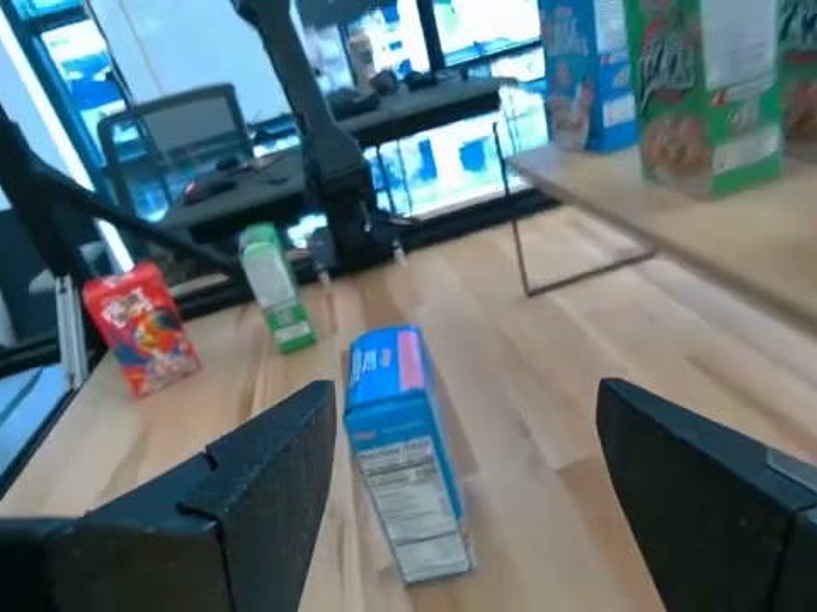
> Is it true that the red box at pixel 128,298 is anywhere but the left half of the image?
no
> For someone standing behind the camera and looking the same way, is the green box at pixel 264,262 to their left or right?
left
